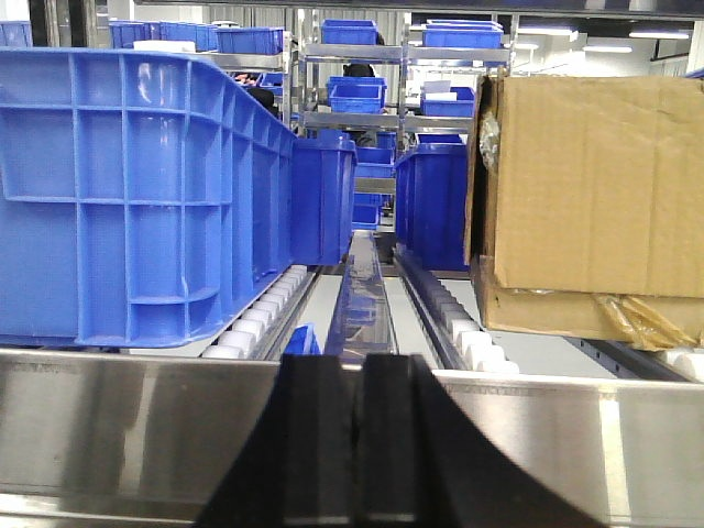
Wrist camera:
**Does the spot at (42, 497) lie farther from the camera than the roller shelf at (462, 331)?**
No

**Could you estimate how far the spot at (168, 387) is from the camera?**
237 millimeters

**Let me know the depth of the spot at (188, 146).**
307 millimeters

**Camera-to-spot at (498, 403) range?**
245 millimeters

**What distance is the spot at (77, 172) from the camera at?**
296 millimeters

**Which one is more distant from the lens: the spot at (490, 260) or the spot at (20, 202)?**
The spot at (490, 260)

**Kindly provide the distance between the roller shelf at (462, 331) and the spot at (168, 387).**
248 millimeters

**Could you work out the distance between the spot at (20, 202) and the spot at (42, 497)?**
155 millimeters

